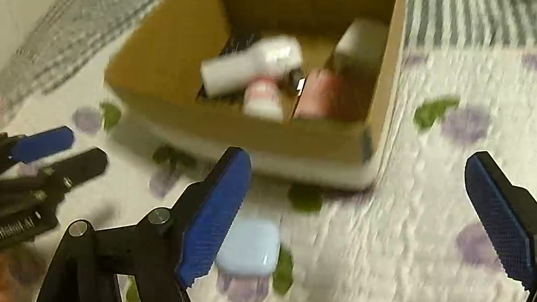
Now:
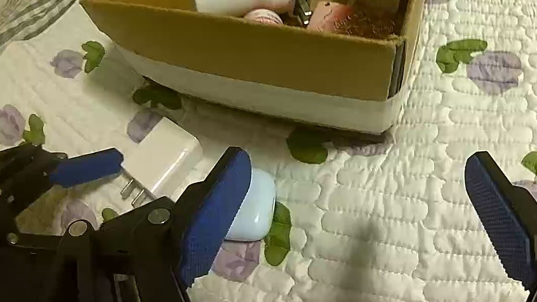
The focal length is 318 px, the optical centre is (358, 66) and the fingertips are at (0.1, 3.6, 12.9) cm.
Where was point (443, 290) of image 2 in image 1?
out of view
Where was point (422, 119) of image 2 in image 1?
[400, 172]
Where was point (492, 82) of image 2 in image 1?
[463, 135]
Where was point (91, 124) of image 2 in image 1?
[115, 178]
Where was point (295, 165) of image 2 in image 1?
[295, 214]
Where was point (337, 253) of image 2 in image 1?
[330, 285]
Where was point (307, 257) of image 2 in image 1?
[306, 289]
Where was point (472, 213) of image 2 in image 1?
[441, 249]
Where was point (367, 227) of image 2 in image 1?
[354, 264]
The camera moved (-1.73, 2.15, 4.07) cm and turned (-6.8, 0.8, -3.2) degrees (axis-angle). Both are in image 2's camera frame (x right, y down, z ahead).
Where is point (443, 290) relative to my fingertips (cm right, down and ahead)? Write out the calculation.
Same point in image 1: out of view, so can't triangulate
Depth ≈ 13.3 cm
Right of the camera ≈ 4.6 cm
Down from the camera ≈ 11.9 cm
Offset = (right, down, depth) - fingertips = (4.6, 11.9, 13.3) - (0.1, 3.6, 12.9) = (4.5, 8.3, 0.4) cm
Between the fingers? no
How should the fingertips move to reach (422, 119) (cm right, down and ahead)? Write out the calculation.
Same point in image 1: (400, 172)
Lens distortion: small
With the camera's turn undone = (400, 172) rotated by (6.8, -0.8, 3.2) degrees = (389, 133)
Shift in x = 389 - 422 = -33 px
Pixels from centre = 389 - 358 = 31 px
Depth = (focal length * move right - pixels from centre * move ahead) / shift = (318 * (-1.73) - 31 * 4.07) / (-33) = (-550.14 - 126.17) / (-33) = -676.31 / (-33) = 20.5 cm
Right of the camera = (x - centre x) * depth / focal length = (422 - 358) * 20.5 / 318 = 4.1 cm
Down from the camera = (y - centre y) * depth / focal length = (119 - 66) * 20.5 / 318 = 3.4 cm
Offset = (right, down, depth) - fingertips = (4.1, 3.4, 20.5) - (0.1, 3.6, 12.9) = (4.0, -0.2, 7.6) cm
Between the fingers? no
